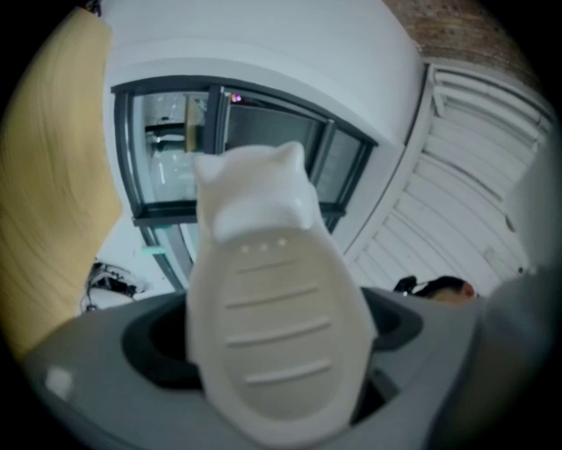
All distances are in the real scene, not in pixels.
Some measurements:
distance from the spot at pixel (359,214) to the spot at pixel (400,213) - 476mm.
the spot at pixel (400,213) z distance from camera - 1157mm.
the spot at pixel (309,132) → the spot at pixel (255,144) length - 460mm.
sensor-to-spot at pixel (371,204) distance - 1328mm.
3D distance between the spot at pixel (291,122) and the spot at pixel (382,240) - 1586mm.
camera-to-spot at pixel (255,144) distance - 970mm.
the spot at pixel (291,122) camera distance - 903mm.
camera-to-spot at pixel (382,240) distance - 1372mm.
